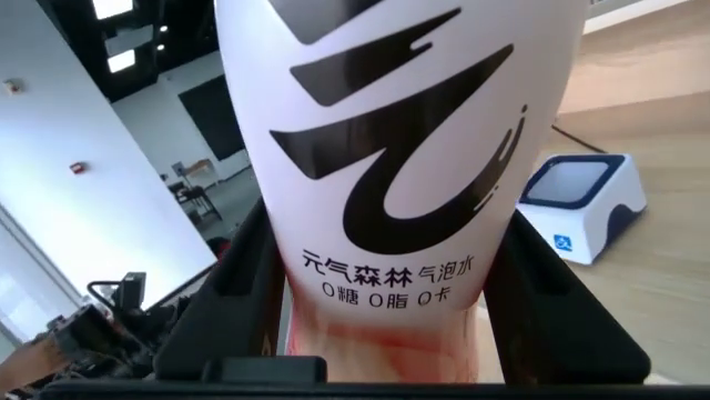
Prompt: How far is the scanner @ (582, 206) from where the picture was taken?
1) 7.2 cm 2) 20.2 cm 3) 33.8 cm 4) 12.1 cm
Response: 3) 33.8 cm

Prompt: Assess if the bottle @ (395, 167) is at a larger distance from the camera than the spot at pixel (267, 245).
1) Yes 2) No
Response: 2) No

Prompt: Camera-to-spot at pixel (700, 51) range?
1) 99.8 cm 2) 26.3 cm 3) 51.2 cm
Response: 3) 51.2 cm

